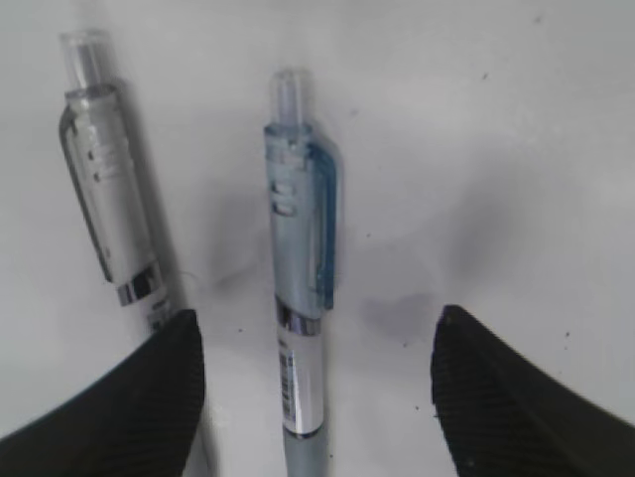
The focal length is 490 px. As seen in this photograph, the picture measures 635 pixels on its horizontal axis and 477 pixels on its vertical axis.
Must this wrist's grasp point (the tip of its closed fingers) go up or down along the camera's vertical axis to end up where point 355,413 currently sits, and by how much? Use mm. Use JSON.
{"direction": "down", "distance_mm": 32}

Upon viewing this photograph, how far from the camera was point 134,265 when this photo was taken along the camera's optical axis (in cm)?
11.9

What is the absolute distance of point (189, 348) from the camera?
4.15 inches

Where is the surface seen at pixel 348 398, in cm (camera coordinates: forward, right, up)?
(14.3, 0.8, -5.2)

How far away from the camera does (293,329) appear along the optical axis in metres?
0.123

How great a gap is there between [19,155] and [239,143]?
0.054m

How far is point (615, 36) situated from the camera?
0.332 ft

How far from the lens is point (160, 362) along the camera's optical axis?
92 millimetres

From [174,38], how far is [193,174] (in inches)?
1.21

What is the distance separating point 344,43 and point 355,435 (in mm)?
112

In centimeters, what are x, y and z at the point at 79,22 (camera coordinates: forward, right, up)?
(10.6, -5.2, 4.3)

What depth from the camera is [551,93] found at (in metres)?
0.106

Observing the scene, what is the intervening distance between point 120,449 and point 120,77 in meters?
0.078

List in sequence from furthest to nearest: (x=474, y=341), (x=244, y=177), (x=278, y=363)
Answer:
(x=278, y=363) > (x=244, y=177) > (x=474, y=341)

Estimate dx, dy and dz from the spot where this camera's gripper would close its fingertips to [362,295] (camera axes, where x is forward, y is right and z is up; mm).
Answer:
(8, 13, 5)

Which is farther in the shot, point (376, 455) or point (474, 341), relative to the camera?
point (376, 455)

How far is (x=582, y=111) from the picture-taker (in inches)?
4.23

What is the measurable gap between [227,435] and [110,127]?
98mm

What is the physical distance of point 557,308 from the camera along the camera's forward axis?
0.127 metres

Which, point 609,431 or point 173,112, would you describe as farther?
point 173,112

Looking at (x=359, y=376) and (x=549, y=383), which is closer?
(x=549, y=383)

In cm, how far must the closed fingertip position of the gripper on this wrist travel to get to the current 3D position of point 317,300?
0.5

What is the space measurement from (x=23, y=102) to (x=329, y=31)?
7.3cm

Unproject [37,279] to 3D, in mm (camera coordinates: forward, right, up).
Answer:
(133, -76, -16)

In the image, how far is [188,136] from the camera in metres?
0.115

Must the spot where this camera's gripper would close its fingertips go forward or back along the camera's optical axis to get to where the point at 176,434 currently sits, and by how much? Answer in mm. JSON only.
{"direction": "back", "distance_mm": 22}

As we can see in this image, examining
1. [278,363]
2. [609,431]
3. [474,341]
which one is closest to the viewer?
[609,431]
